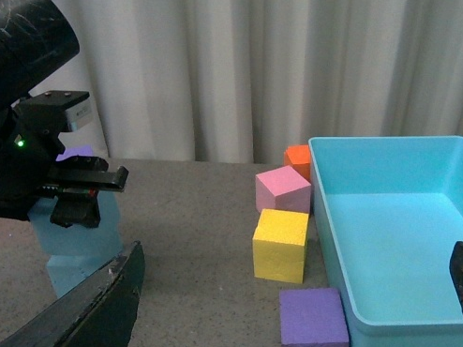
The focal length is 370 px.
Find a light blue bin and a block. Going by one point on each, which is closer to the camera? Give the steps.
Light blue bin: pixel (396, 200), depth ≈ 59.6 cm
Block: pixel (311, 313), depth ≈ 34.3 cm
Comparison: 34.3 < 59.6
Answer: block
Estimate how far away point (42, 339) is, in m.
0.065
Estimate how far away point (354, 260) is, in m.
0.480
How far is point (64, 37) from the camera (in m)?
0.235
